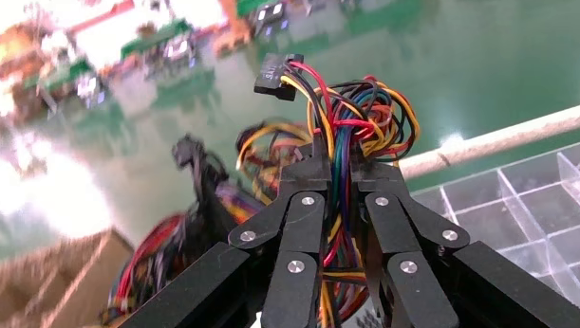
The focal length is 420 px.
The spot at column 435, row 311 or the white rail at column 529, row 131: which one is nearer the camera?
the spot at column 435, row 311
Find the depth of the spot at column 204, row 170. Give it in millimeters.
about 325 mm
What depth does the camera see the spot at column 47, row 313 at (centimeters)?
about 46.7 cm
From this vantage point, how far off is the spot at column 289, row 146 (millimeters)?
about 465 mm
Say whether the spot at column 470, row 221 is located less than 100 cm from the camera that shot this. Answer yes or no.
yes
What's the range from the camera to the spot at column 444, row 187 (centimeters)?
about 50.3 cm
